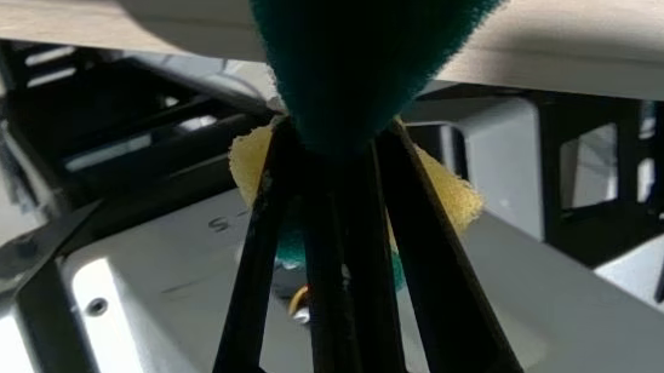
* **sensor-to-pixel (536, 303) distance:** 31 cm
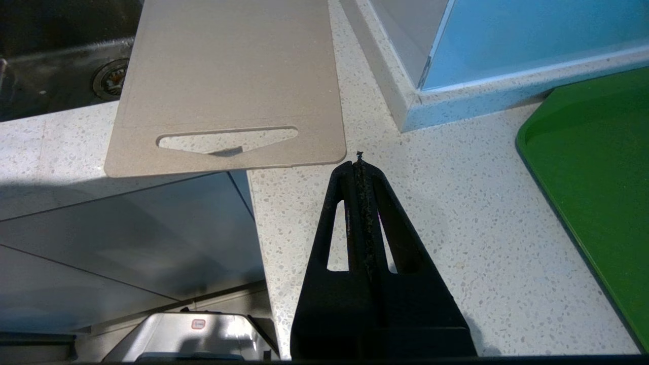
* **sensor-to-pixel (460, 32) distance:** 27 cm
